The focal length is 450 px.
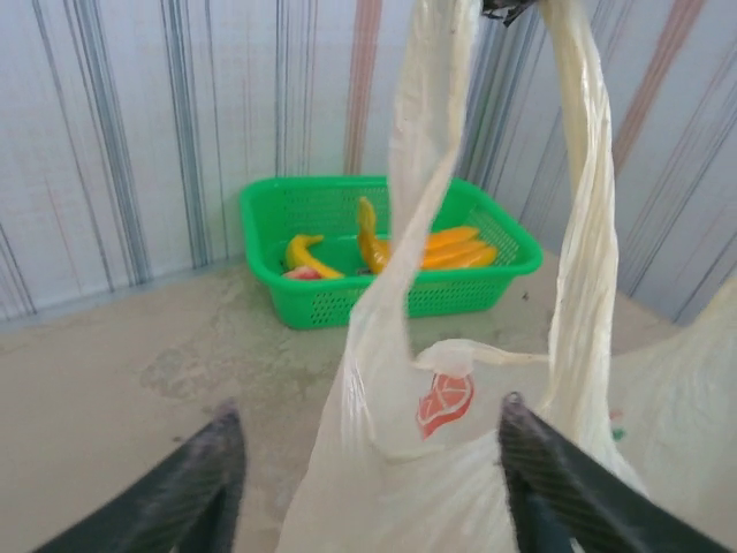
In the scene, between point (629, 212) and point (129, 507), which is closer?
point (129, 507)

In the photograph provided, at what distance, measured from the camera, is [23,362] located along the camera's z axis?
0.465 m

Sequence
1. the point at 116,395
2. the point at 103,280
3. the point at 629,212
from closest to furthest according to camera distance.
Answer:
1. the point at 116,395
2. the point at 103,280
3. the point at 629,212

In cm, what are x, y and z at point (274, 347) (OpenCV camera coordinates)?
(-10.4, 8.6, 52.4)

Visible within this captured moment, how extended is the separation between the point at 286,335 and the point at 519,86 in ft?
2.022

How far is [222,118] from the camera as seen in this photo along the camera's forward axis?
57.0 cm

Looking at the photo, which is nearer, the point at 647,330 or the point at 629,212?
the point at 647,330

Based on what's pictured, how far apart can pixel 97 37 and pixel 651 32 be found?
2.330 feet

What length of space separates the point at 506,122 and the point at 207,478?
88.2 cm

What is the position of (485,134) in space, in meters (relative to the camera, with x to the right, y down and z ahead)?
(0.237, -0.271, 0.872)

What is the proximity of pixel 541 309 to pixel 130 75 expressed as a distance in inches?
23.53

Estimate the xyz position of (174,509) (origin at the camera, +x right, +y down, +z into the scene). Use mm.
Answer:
(-29, 36, 67)

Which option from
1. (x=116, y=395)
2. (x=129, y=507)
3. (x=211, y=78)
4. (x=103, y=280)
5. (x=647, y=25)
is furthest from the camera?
(x=647, y=25)

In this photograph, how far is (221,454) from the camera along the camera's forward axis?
83mm

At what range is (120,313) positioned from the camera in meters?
0.538

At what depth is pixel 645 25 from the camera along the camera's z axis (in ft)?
2.082

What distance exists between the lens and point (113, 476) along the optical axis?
1.244ft

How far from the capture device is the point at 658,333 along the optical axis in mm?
631

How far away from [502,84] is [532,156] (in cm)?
14.2

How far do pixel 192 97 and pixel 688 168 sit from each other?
26.93 inches

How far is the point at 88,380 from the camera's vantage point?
455mm

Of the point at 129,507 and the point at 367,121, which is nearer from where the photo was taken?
the point at 129,507

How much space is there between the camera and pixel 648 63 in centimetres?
64.3
